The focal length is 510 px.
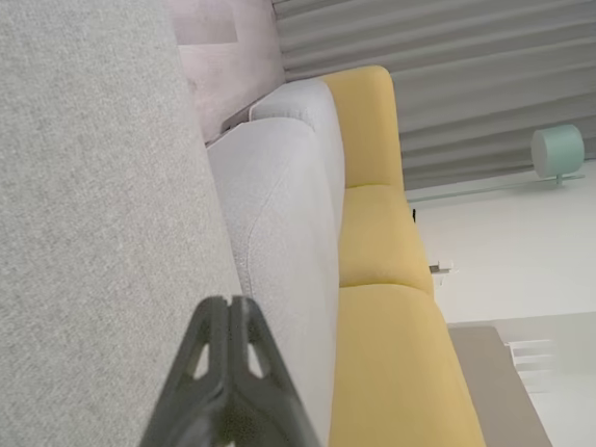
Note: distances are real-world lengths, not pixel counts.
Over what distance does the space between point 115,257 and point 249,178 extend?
662 mm

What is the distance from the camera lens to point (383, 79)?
279.2cm

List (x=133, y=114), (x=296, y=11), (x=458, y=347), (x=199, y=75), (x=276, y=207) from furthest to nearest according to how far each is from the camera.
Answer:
(x=296, y=11), (x=458, y=347), (x=199, y=75), (x=276, y=207), (x=133, y=114)

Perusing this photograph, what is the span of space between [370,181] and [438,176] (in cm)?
109.5

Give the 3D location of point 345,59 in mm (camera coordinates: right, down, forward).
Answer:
(304, -1084, 3564)

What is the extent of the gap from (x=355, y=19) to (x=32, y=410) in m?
3.636

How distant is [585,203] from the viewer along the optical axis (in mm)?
3025

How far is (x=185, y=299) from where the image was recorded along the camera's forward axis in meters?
0.286

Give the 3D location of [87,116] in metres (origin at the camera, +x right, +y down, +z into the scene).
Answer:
(-0.093, -0.048, 0.220)

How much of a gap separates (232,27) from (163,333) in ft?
7.136

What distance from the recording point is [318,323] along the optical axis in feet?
3.109

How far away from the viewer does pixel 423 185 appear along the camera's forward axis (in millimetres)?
3813

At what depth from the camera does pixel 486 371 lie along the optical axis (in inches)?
68.43

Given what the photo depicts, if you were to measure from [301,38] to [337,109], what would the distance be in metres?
0.988

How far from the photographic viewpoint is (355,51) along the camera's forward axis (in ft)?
11.638

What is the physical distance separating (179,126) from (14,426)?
0.224m

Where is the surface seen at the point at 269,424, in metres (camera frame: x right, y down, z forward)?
(-0.004, 0.029, 0.070)

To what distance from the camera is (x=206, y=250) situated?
1.110ft

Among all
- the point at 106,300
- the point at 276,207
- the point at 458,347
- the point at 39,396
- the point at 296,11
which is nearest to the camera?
the point at 39,396

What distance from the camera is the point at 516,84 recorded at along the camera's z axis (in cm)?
355.6

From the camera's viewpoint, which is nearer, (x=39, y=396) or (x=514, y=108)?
(x=39, y=396)

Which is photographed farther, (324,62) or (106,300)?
(324,62)
